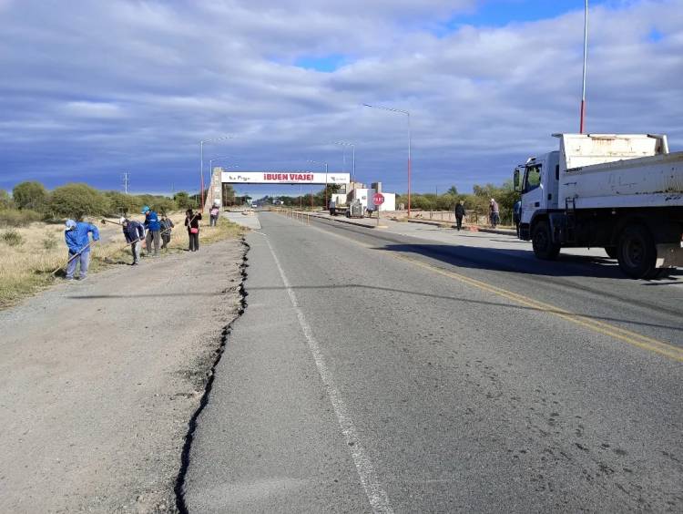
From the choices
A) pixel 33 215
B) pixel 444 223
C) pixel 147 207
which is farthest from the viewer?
pixel 33 215

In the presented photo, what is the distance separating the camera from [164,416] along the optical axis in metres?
5.43

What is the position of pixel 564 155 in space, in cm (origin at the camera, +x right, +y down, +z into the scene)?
(597, -272, 1672)

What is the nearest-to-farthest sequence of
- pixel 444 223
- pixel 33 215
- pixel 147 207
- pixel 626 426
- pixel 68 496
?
pixel 68 496 → pixel 626 426 → pixel 147 207 → pixel 444 223 → pixel 33 215

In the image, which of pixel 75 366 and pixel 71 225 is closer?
pixel 75 366

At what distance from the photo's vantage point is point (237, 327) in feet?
30.0

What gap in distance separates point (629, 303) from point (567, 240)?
240 inches

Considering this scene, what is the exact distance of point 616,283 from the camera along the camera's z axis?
13.2m

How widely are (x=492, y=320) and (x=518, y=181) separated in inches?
466

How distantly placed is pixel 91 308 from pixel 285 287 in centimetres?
386

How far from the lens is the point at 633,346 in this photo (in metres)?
7.36

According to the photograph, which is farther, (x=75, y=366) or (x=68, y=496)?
(x=75, y=366)

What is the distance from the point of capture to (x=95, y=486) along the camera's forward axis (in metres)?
4.10

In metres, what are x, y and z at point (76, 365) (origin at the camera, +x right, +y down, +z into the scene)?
(-3.06, 1.26, 7.21)

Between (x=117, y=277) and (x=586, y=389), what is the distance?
1327 cm

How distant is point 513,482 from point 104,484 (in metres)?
2.66

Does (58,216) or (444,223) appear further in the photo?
(58,216)

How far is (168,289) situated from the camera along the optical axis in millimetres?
13742

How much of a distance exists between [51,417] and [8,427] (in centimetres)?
34

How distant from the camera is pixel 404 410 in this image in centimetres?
532

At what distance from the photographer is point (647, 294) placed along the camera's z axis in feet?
38.2

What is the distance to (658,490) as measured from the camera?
12.5ft

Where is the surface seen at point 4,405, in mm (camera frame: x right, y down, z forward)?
(-3136, 1376, 5801)
